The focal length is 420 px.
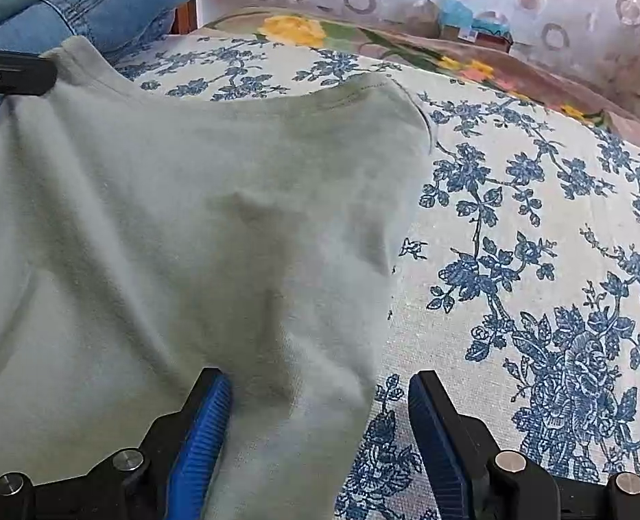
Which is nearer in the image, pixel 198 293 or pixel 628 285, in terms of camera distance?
pixel 198 293

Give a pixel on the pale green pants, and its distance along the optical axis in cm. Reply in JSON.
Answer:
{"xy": [158, 251], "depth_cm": 14.7}

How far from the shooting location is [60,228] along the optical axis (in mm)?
142

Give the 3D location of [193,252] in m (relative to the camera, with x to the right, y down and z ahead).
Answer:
(-0.045, -0.003, 0.147)

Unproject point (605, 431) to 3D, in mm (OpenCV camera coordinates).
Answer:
(106, 62, 122)

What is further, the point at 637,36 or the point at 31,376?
the point at 637,36

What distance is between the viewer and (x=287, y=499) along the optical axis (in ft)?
0.297

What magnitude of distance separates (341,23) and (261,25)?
253 millimetres

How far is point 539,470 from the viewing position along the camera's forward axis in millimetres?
69

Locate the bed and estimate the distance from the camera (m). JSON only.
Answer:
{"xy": [563, 285], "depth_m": 0.170}

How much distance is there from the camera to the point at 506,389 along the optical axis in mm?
135

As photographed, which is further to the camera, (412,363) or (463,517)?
(412,363)

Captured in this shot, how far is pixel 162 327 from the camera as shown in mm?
129

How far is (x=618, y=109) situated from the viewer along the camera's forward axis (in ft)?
3.467

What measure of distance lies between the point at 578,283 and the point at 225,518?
0.174 metres

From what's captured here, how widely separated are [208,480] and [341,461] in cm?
3.4

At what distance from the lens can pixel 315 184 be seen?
16.3cm

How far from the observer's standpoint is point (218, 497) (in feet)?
0.291

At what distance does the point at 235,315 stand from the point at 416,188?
0.092m
